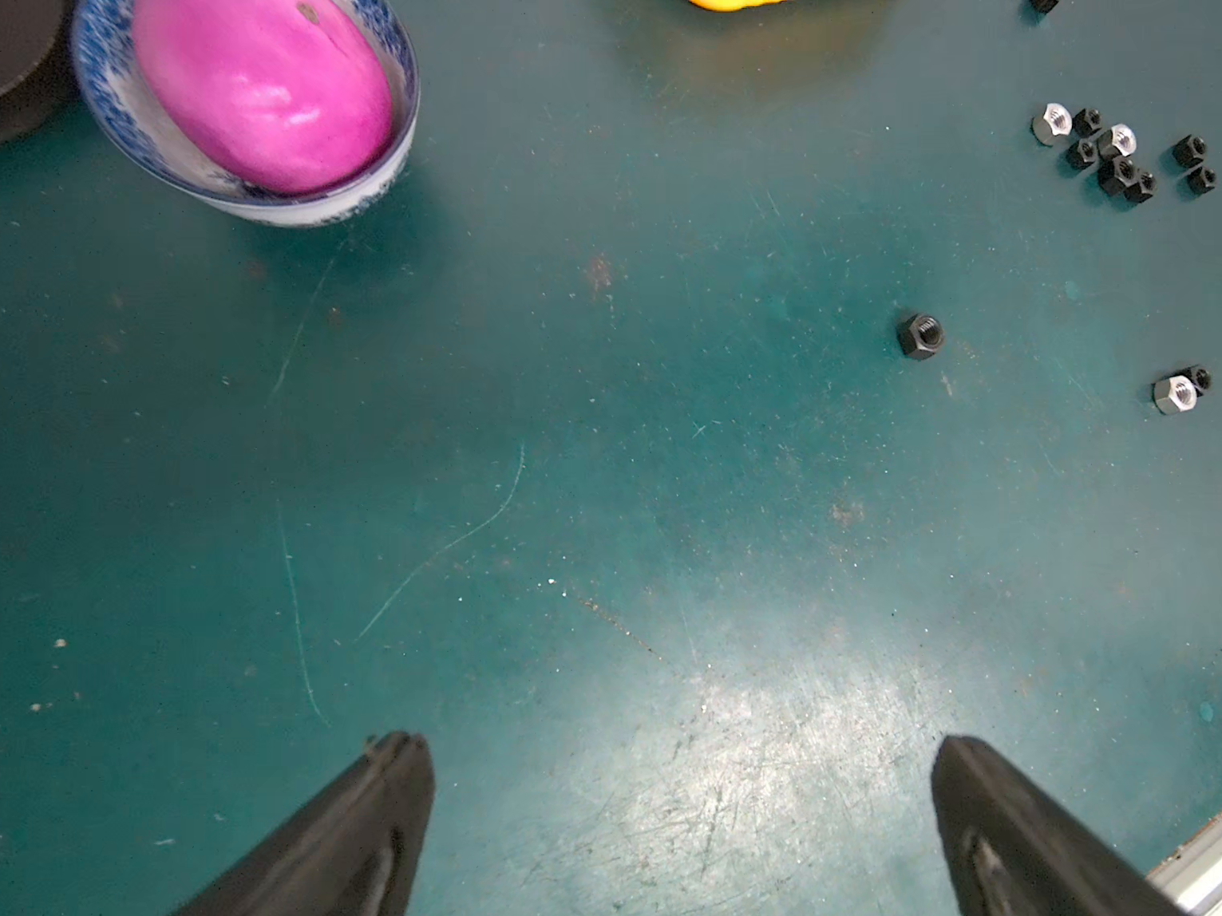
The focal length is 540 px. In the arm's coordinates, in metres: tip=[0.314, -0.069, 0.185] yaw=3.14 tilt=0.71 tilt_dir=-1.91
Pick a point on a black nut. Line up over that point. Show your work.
Black nut: pixel (923, 337)
Where the gripper would land: (586, 648)
Offset right in the picture ≈ 0.201 m
Offset up in the picture ≈ 0.167 m
Picture right, in the arm's axes = (cos(yaw), sin(yaw)) = (cos(3.14), sin(3.14)) = (-1.000, 0.002)
Picture up, in the arm's axes = (-sin(yaw), cos(yaw)) = (-0.002, -1.000)
Move = offset right * picture right + offset up * picture up = 0.201 * (-1.000, 0.002) + 0.167 * (-0.002, -1.000) = (-0.201, -0.167) m
Target = tip + move = (0.314, -0.069) + (-0.201, -0.167) = (0.113, -0.236) m
Distance to move = sqrt((-0.201)^2 + (-0.167)^2) = 0.261 m
Lined up to begin with (within 0.02 m)? 0.261 >= 0.02, so no
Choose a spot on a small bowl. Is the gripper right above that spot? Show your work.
Small bowl: pixel (135, 121)
Where the gripper would land: (586, 648)
Offset right in the picture ≈ -0.182 m
Offset up in the picture ≈ 0.194 m
Picture right, in the arm's axes = (cos(yaw), sin(yaw)) = (cos(3.14), sin(3.14)) = (-1.000, 0.002)
Picture up, in the arm's axes = (-sin(yaw), cos(yaw)) = (-0.002, -1.000)
Move = offset right * picture right + offset up * picture up = -0.182 * (-1.000, 0.002) + 0.194 * (-0.002, -1.000) = (0.182, -0.194) m
Target = tip + move = (0.314, -0.069) + (0.182, -0.194) = (0.496, -0.263) m
Distance to move = sqrt(0.182^2 + (-0.194)^2) = 0.266 m
Lined up (within 0.02 m)? 0.266 >= 0.02, so no
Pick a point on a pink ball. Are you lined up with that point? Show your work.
Pink ball: pixel (262, 74)
Where the gripper would land: (586, 648)
Offset right in the picture ≈ -0.127 m
Offset up in the picture ≈ 0.196 m
Picture right, in the arm's axes = (cos(yaw), sin(yaw)) = (cos(3.14), sin(3.14)) = (-1.000, 0.002)
Picture up, in the arm's axes = (-sin(yaw), cos(yaw)) = (-0.002, -1.000)
Move = offset right * picture right + offset up * picture up = -0.127 * (-1.000, 0.002) + 0.196 * (-0.002, -1.000) = (0.127, -0.196) m
Target = tip + move = (0.314, -0.069) + (0.127, -0.196) = (0.441, -0.265) m
Distance to move = sqrt(0.127^2 + (-0.196)^2) = 0.234 m
Lined up (within 0.02 m)? 0.234 >= 0.02, so no
